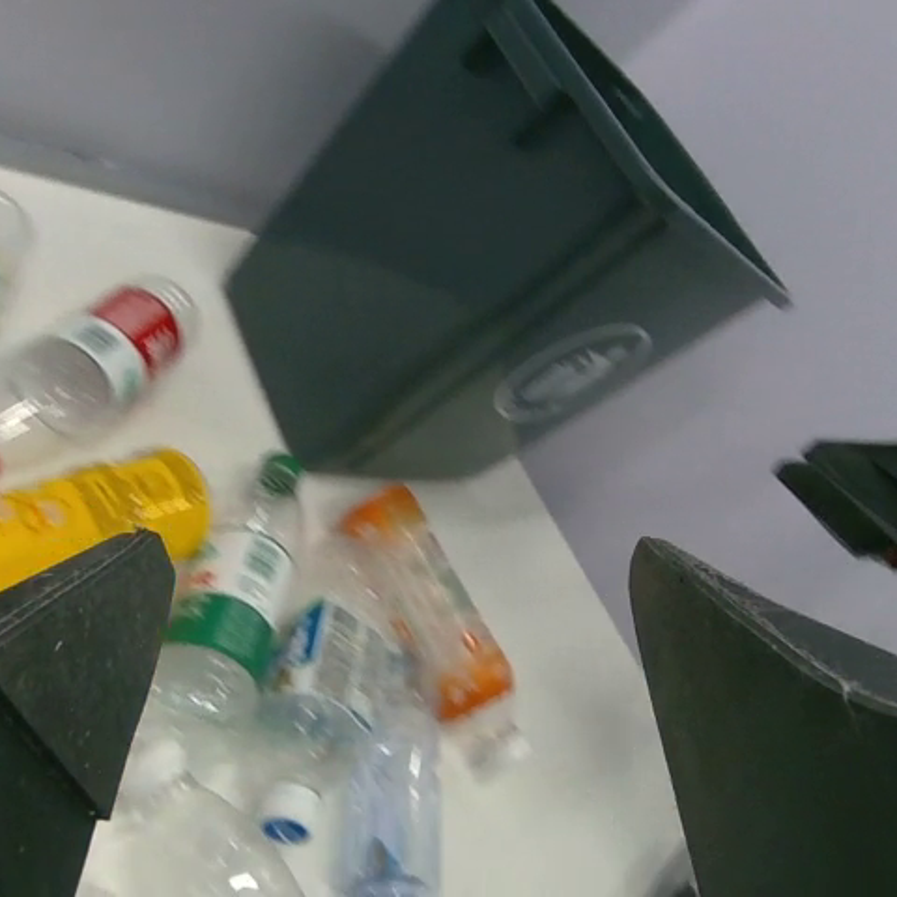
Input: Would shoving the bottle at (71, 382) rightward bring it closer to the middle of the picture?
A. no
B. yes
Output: B. yes
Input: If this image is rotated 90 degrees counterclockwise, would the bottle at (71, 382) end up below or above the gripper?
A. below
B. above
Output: A. below
